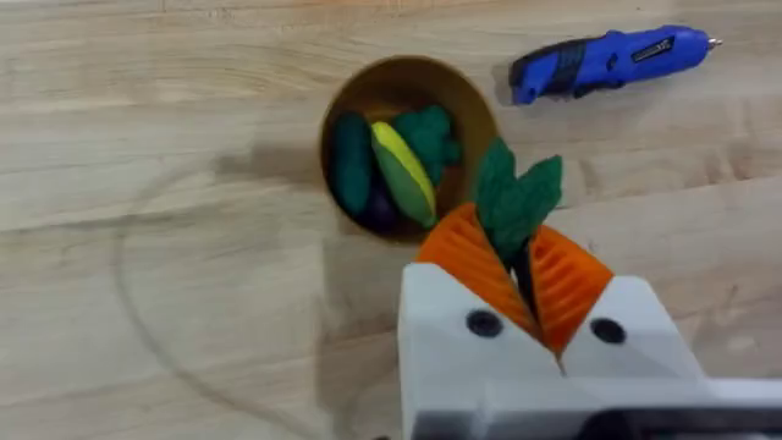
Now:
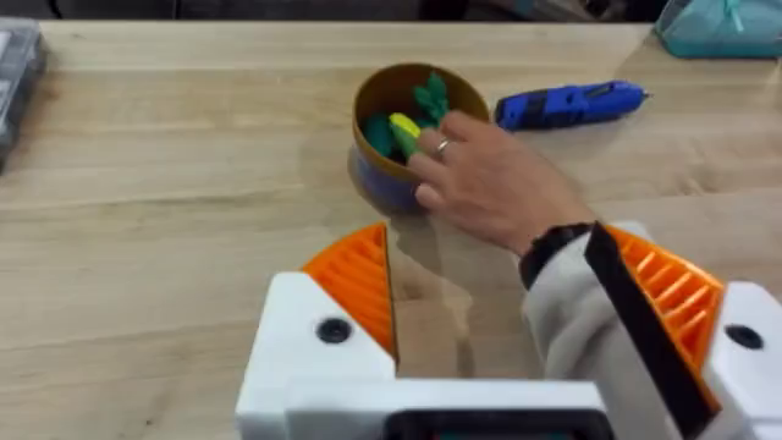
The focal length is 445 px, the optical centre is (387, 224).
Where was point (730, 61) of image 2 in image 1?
out of view
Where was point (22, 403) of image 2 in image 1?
out of view
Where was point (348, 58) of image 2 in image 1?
hidden
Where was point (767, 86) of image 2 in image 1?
out of view
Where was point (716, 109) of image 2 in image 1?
out of view
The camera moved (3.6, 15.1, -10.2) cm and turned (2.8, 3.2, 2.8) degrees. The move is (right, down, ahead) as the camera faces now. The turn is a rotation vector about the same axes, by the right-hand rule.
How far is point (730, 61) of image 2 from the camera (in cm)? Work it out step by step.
In image 1: out of view, so can't triangulate
Depth ~ 72.1 cm
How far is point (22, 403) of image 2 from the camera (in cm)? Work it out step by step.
In image 1: out of view, so can't triangulate
Depth ~ 42.7 cm
